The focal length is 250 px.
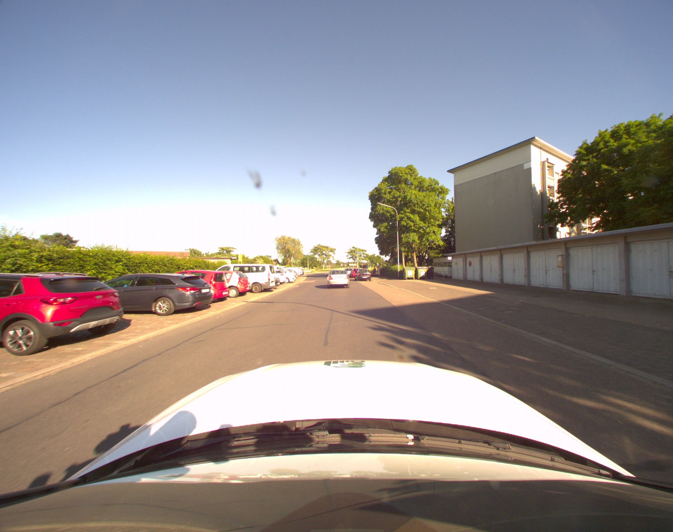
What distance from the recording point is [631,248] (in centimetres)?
1074

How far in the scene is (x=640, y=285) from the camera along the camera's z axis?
34.2 ft

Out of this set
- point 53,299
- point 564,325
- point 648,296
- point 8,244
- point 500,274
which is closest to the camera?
point 53,299

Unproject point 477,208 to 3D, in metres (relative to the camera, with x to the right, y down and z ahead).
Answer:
(19.73, -8.02, 36.51)

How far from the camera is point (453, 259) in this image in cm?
2760

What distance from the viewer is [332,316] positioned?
7912 mm

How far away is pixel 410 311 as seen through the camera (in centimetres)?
848

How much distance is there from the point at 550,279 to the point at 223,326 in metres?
17.6

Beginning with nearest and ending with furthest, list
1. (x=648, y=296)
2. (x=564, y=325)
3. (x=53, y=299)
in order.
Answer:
(x=53, y=299) < (x=564, y=325) < (x=648, y=296)

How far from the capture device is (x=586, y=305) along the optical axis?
354 inches

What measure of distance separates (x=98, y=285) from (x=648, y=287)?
1855 cm

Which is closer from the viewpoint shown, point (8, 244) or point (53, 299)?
point (53, 299)

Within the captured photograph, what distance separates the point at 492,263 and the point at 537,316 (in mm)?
14858

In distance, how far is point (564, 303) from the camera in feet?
31.2

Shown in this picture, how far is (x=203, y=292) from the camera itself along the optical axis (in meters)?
9.40

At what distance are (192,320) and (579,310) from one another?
12.3 m

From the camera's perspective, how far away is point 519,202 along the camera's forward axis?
3180 centimetres

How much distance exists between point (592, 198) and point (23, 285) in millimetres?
36394

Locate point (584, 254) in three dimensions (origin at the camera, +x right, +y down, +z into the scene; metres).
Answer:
(12.38, -0.48, 12.83)

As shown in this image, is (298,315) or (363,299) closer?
(298,315)

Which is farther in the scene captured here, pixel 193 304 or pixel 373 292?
pixel 373 292

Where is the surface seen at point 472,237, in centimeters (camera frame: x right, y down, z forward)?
(1933, -400, 3719)

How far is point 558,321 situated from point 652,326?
1662mm
